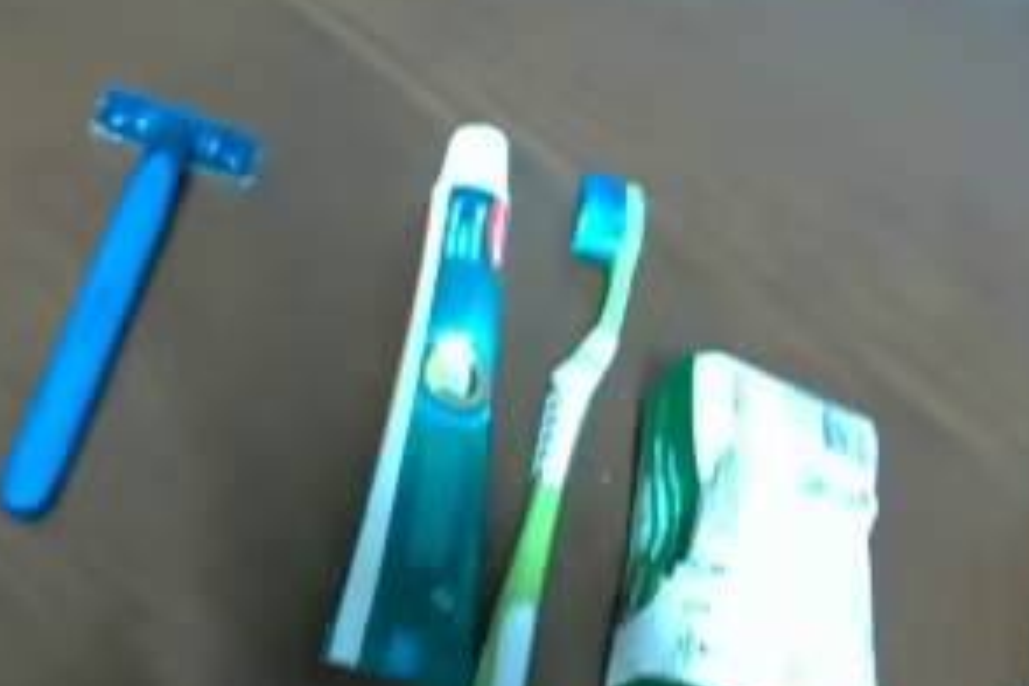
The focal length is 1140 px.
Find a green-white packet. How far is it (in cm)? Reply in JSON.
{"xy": [740, 670], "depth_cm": 22.9}
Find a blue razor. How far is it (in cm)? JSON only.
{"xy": [180, 141], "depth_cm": 28.5}
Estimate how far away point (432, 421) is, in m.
0.257
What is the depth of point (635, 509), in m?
0.273
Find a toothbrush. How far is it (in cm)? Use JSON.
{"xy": [607, 218], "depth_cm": 31.5}
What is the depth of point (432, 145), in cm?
32.1
